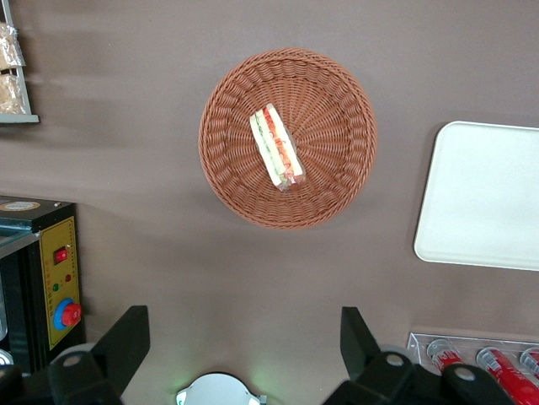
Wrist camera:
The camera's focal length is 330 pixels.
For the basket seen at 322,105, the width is 0.29 m.
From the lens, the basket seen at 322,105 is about 0.56 m away.
